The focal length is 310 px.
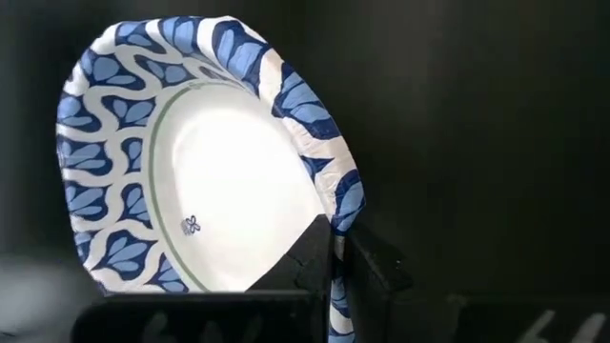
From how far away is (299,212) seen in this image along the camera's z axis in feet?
0.486

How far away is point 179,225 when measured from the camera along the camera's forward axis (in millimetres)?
178

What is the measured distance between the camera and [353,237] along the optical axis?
0.283 ft

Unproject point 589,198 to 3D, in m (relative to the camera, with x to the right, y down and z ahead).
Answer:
(0.154, 0.013, 0.167)

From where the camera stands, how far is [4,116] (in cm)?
27.4

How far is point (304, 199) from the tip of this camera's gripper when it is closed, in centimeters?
3.8

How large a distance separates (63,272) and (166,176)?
21.2 centimetres

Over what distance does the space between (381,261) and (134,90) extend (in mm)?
146

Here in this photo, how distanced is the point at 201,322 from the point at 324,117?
0.243ft

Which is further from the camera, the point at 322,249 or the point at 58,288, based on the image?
the point at 58,288

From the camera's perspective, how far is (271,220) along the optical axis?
0.158 m

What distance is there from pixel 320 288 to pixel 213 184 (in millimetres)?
122

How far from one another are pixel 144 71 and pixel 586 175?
235 millimetres

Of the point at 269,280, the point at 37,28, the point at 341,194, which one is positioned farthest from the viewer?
the point at 37,28

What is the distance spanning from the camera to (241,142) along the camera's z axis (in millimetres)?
156

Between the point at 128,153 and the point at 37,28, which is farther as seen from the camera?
the point at 37,28

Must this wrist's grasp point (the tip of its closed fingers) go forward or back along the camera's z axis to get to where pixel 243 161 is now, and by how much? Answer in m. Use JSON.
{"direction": "forward", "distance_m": 0.048}

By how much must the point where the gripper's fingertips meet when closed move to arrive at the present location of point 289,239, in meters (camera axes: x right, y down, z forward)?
(-0.019, 0.013, 0.043)

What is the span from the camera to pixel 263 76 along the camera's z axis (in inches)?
4.00

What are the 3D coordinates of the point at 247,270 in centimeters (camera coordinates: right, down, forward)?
(-3.3, 5.2, 16.8)

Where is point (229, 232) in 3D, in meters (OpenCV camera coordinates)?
(-0.043, 0.031, 0.169)

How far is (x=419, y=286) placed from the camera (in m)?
0.063

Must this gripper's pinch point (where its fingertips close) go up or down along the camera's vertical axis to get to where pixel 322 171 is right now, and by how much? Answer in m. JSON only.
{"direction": "up", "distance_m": 0.020}

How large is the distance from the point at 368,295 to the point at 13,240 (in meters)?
0.381

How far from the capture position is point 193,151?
16.9 cm

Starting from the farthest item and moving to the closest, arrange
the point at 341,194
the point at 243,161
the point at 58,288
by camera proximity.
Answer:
1. the point at 58,288
2. the point at 243,161
3. the point at 341,194

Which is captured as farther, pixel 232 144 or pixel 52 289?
pixel 52 289
